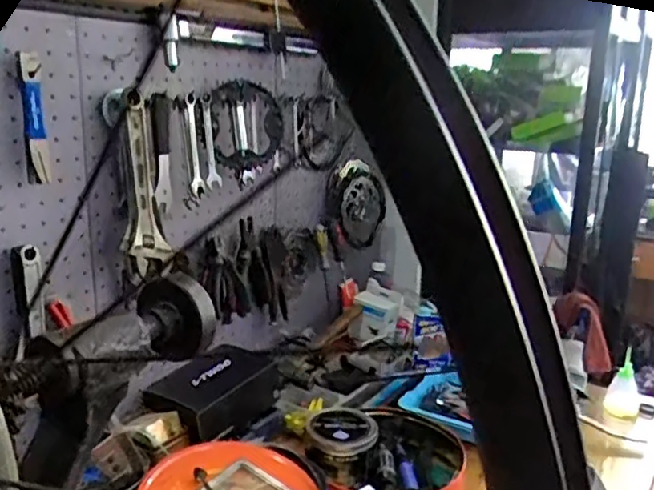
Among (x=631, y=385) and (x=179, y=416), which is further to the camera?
(x=631, y=385)

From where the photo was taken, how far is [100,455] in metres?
0.924

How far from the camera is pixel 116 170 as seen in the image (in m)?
0.990

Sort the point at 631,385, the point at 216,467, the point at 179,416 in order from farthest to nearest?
the point at 631,385
the point at 179,416
the point at 216,467

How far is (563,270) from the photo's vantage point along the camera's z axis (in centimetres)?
162.4

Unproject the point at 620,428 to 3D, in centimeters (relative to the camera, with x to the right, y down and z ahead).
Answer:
(63.7, 39.9, 134.7)

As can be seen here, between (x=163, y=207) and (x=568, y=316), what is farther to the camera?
(x=568, y=316)

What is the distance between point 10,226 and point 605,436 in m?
1.136

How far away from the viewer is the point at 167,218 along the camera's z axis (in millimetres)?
1047

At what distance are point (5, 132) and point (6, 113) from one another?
0.083ft

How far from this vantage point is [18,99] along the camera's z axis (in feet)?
2.719

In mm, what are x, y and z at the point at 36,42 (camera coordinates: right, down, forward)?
(-397, -278, 849)

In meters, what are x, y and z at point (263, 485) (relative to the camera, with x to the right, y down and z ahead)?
(-0.097, 0.367, 0.947)

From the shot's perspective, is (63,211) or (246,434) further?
(246,434)

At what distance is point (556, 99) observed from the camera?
3.664 feet

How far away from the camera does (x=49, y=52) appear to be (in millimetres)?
858

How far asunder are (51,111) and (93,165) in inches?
4.26

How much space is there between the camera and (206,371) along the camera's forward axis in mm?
1151

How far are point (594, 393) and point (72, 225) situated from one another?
3.842 feet

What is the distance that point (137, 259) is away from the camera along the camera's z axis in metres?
0.960

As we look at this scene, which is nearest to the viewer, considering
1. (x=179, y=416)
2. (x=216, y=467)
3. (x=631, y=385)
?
(x=216, y=467)

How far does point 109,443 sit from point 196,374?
9.04 inches

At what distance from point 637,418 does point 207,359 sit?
926 millimetres
